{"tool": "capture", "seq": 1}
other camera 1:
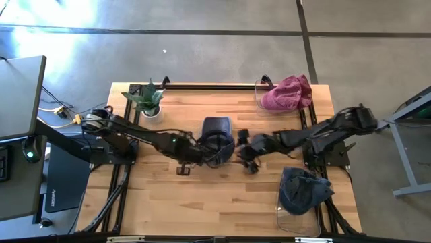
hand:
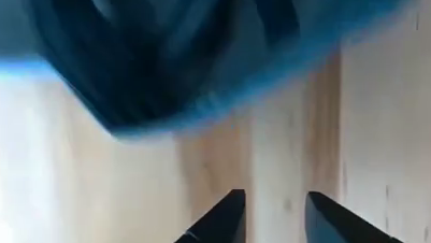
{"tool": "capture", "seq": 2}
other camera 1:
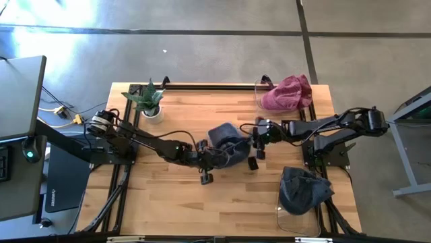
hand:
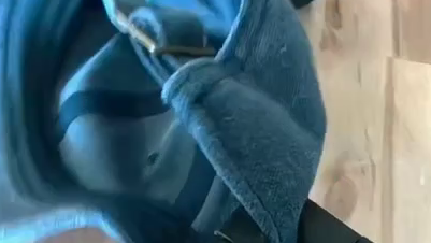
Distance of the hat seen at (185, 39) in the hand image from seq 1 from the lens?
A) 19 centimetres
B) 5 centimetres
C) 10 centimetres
A
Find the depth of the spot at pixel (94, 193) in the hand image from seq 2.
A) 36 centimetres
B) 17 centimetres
B
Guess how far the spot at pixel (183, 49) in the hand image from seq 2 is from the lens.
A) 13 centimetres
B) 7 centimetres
A
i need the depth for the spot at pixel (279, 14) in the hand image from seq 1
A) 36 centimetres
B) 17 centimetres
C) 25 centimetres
B
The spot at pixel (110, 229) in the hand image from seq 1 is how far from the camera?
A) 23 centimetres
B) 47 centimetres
A
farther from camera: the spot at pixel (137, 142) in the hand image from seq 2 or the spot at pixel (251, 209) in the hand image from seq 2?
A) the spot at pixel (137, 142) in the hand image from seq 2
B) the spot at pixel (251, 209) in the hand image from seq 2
A
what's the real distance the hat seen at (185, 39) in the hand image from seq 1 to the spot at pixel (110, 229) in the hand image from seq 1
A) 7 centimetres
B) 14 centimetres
B
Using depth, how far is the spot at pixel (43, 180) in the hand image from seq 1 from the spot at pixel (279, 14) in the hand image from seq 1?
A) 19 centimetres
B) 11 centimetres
A
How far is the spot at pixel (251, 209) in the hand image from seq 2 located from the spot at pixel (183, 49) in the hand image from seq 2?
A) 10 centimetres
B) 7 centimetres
B
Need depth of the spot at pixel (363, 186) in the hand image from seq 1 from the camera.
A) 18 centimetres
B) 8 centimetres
A
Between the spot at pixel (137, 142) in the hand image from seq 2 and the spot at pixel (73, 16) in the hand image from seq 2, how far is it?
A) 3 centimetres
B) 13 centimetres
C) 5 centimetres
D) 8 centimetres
D
